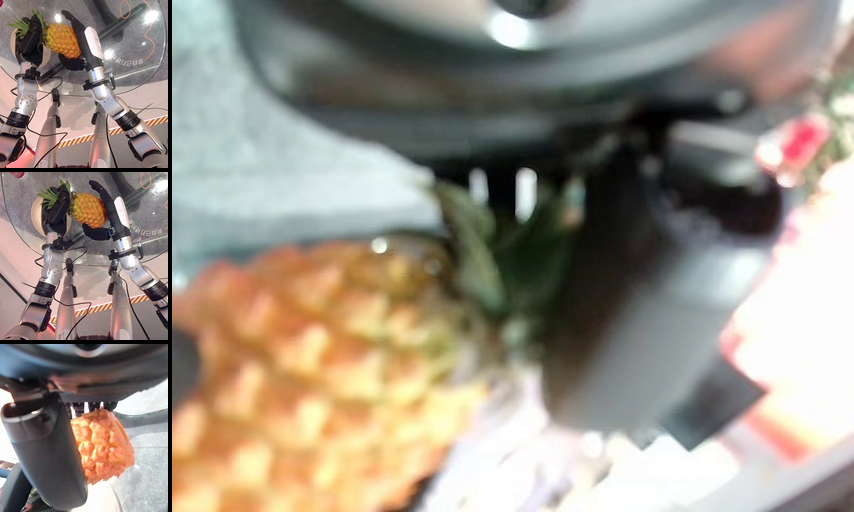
the depth at the spot at pixel (469, 245)?
Around 0.098 m
Depth reading at the spot at pixel (387, 455)?
Around 0.091 m
Tell me the distance from the camera to the spot at pixel (524, 175).
Around 0.079 m
